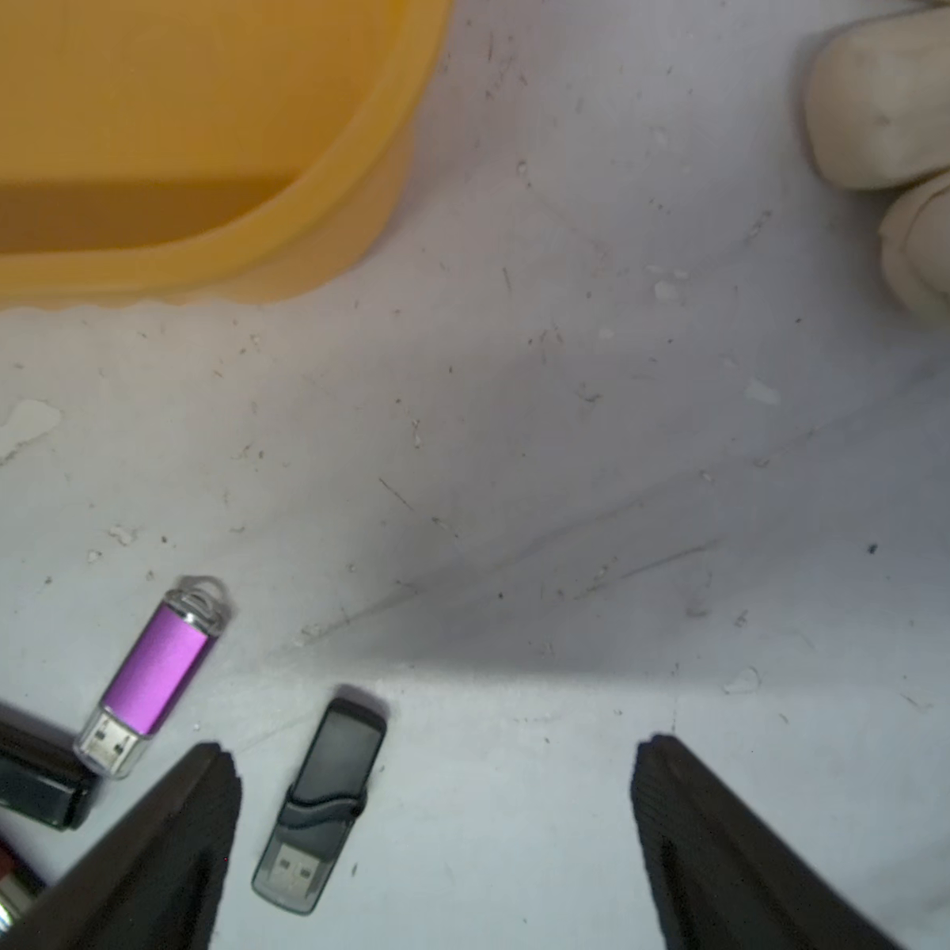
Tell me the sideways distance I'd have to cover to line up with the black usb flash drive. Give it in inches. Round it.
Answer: left by 1
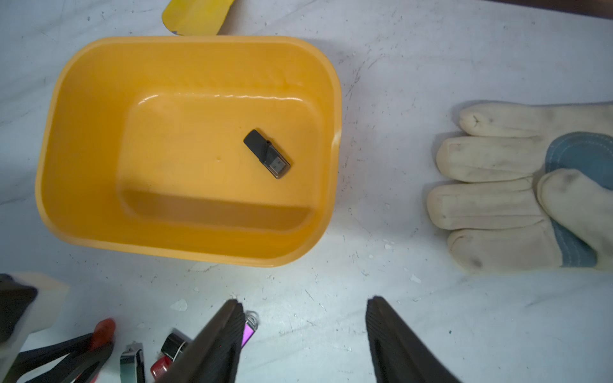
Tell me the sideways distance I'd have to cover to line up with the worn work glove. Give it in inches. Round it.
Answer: right by 7
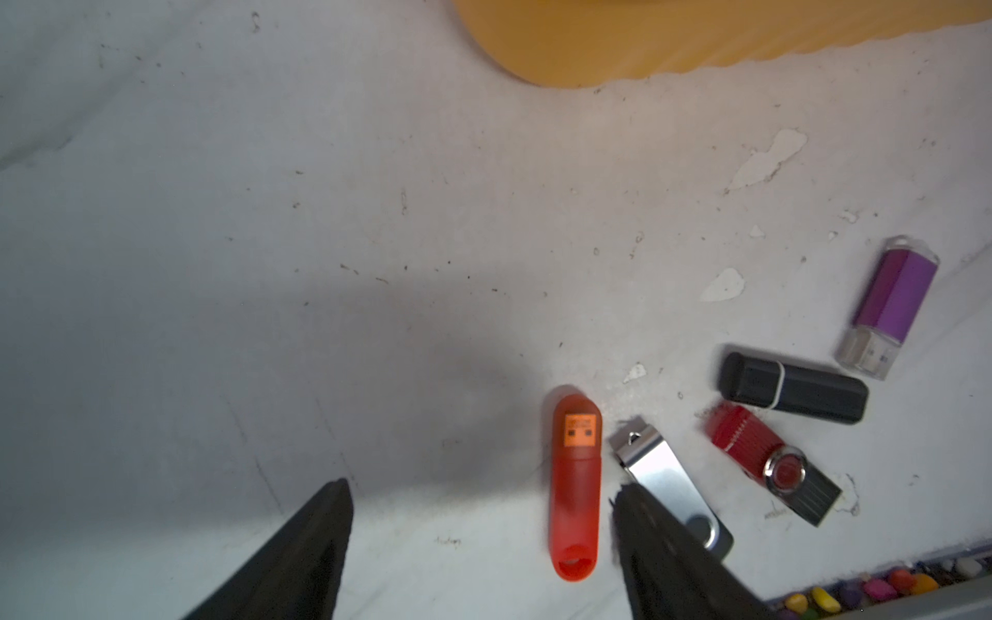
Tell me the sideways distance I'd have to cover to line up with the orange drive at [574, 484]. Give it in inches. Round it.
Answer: right by 1
